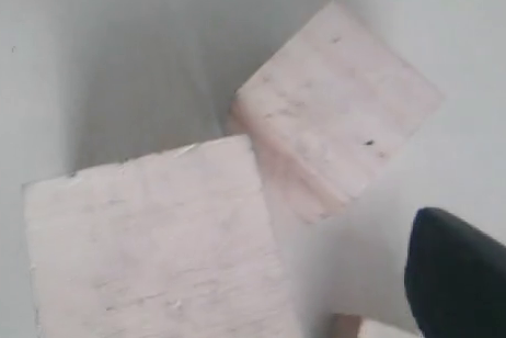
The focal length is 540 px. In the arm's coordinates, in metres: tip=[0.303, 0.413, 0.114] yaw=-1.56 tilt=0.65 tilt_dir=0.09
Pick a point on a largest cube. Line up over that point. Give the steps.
Largest cube: pixel (160, 259)
Spot straight below the gripper: (195, 245)
Gap right in the picture ≈ -0.011 m
Gap up in the picture ≈ -0.004 m
Picture right, in the arm's axes = (cos(yaw), sin(yaw)) = (cos(-1.56), sin(-1.56)) = (0.011, -1.000)
Picture up, in the arm's axes = (-sin(yaw), cos(yaw)) = (1.000, 0.011)
Move = gap right × picture right + gap up × picture up = -0.011 × (0.011, -1.000) + (-0.004) × (1.000, 0.011) = (-0.004, 0.011) m
Goal = tip + move = (0.303, 0.413) + (-0.004, 0.011) = (0.299, 0.424) m
Length of the move = √((-0.004)² + 0.011²) = 0.012 m
Lined up to begin with (within 0.02 m)? 0.012 < 0.02, so yes
